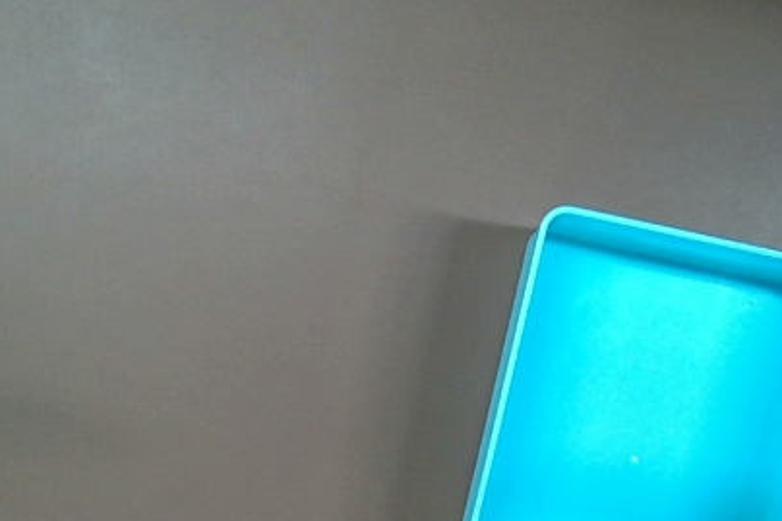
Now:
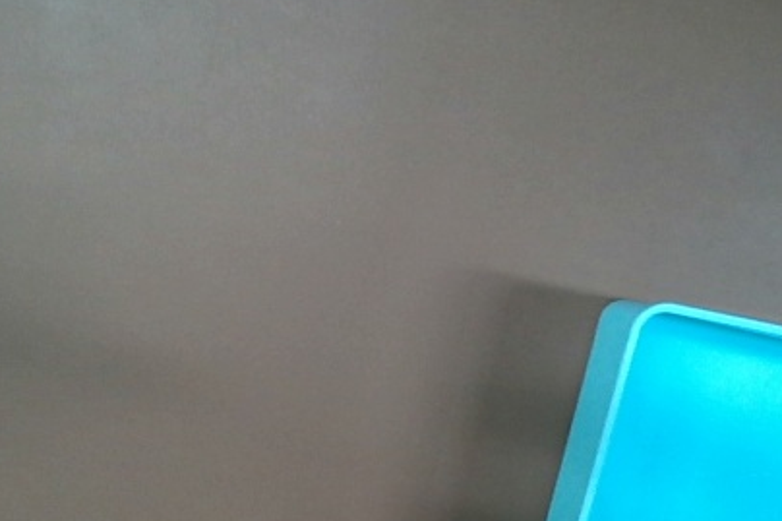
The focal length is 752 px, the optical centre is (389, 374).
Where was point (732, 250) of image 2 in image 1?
[628, 193]
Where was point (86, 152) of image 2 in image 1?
[116, 145]
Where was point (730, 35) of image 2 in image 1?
[610, 28]
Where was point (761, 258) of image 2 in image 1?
[651, 198]
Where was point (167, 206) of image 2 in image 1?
[182, 184]
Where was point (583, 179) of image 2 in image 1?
[508, 144]
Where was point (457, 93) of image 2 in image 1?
[405, 83]
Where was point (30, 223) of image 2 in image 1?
[72, 205]
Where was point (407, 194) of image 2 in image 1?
[371, 164]
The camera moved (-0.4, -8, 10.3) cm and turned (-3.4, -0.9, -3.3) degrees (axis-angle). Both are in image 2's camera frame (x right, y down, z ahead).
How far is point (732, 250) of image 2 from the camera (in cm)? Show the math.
In image 1: (628, 193)
Lens distortion: small
Corrected for the turn = (628, 193) rotated by (3.4, 0.9, 3.3) degrees = (657, 159)
Disparity in y = 159 - 250 = -91 px
Pixels from centre = 159 - 374 = -215 px
Depth = (focal length * move down - pixels from centre * move ahead) / disparity = (752 * (-8) - (-215) * 10.3) / (-91) = (-6016 - (-2214.5)) / (-91) = -3801.5 / (-91) = 41.8 cm
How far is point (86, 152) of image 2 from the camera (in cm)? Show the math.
In image 1: (116, 145)
Lens distortion: small
Corrected for the turn = (116, 145) rotated by (3.4, 0.9, 3.3) degrees = (139, 81)
Disparity in y = 81 - 152 = -71 px
Pixels from centre = 81 - 374 = -293 px
Depth = (focal length * move down - pixels from centre * move ahead) / disparity = (752 * (-8) - (-293) * 10.3) / (-71) = (-6016 - (-3017.9)) / (-71) = -2998.1 / (-71) = 42.2 cm
